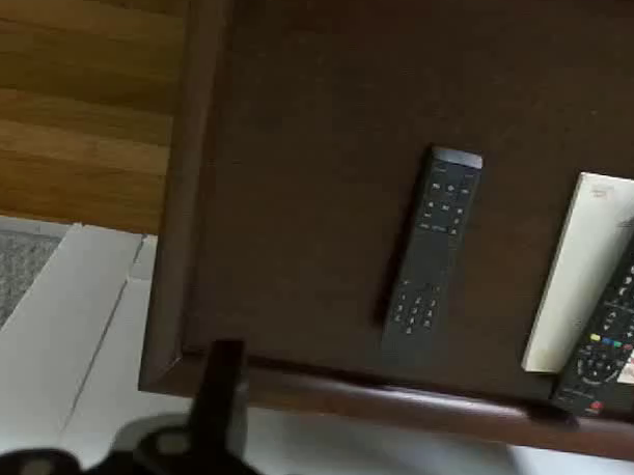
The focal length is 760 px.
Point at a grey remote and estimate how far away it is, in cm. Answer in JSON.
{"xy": [432, 249], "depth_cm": 63.5}
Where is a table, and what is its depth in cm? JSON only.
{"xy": [299, 160], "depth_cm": 61.8}
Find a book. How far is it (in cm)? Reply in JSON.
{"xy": [577, 264], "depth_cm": 66.2}
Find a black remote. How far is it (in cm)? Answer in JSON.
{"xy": [628, 300], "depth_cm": 65.0}
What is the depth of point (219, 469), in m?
0.109
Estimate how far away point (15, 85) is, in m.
1.268
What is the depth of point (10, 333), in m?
0.983
